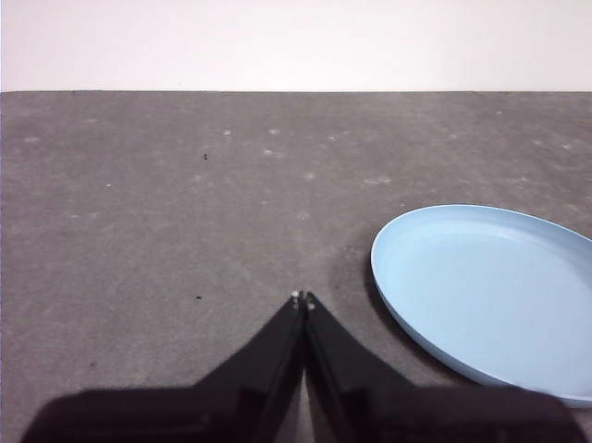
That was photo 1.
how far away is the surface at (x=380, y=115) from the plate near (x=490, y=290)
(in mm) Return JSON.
{"estimate_mm": 429}
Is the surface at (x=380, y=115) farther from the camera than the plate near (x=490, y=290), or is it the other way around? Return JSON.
{"estimate": "surface at (x=380, y=115)"}
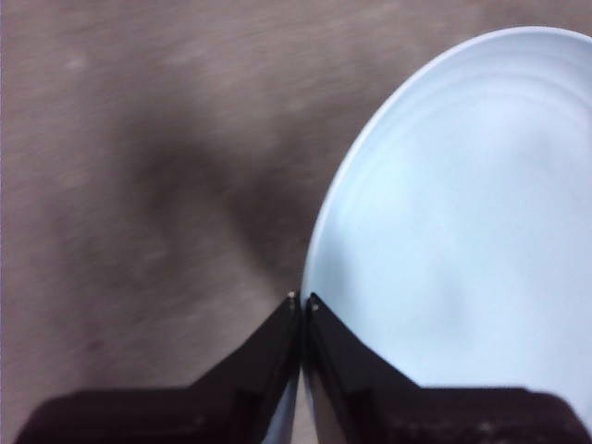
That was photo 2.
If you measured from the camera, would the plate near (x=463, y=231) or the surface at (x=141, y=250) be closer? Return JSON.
{"estimate": "plate near (x=463, y=231)"}
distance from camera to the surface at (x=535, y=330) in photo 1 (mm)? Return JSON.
{"estimate_mm": 287}
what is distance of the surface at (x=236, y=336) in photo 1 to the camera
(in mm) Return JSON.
{"estimate_mm": 273}
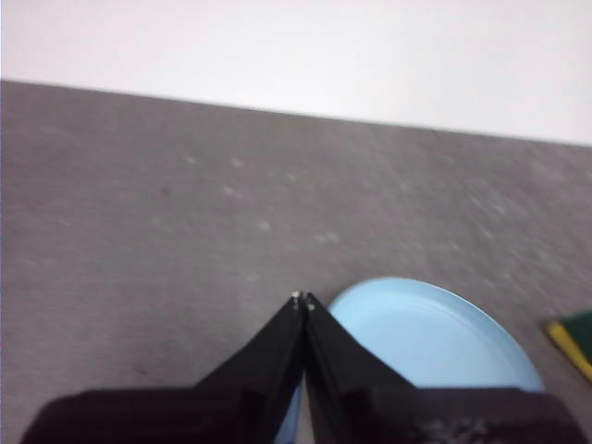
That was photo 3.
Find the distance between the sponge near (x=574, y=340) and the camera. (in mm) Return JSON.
{"estimate_mm": 445}
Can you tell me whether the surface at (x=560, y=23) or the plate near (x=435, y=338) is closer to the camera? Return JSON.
{"estimate": "plate near (x=435, y=338)"}
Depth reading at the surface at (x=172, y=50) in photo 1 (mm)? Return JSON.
{"estimate_mm": 710}
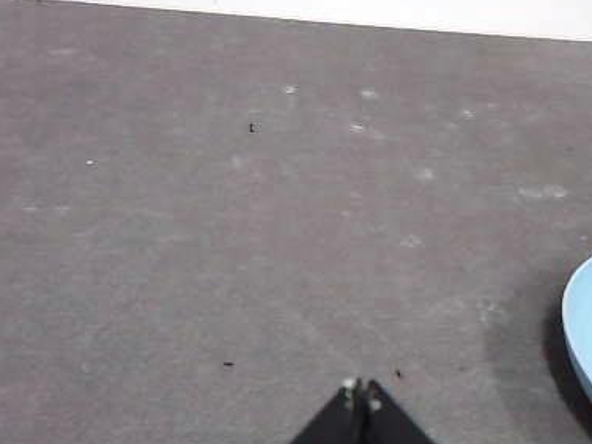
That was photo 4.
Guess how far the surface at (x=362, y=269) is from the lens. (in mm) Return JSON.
{"estimate_mm": 372}
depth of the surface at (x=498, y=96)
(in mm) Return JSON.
{"estimate_mm": 612}
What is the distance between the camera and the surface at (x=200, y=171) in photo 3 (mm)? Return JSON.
{"estimate_mm": 575}
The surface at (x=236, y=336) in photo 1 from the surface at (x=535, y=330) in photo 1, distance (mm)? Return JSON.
{"estimate_mm": 201}
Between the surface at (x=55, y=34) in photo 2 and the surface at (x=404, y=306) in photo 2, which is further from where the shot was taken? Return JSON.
{"estimate": "surface at (x=55, y=34) in photo 2"}
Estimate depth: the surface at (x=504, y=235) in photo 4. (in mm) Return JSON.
{"estimate_mm": 411}
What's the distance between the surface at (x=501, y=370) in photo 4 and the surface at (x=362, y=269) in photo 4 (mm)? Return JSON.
{"estimate_mm": 95}
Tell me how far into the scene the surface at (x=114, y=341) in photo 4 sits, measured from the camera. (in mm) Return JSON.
{"estimate_mm": 314}
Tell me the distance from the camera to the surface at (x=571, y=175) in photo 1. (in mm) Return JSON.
{"estimate_mm": 523}
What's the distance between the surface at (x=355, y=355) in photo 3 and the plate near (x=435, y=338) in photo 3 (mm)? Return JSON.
{"estimate_mm": 363}
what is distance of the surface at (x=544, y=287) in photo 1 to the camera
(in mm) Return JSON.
{"estimate_mm": 326}
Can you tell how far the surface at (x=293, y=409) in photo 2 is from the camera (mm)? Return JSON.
{"estimate_mm": 116}
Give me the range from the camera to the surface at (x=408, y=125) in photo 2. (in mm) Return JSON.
{"estimate_mm": 156}
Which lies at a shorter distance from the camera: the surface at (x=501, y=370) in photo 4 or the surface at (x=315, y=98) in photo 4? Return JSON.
{"estimate": "surface at (x=501, y=370) in photo 4"}
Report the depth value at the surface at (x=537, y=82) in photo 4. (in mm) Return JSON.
{"estimate_mm": 652}
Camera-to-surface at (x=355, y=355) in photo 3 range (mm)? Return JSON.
{"estimate_mm": 91}
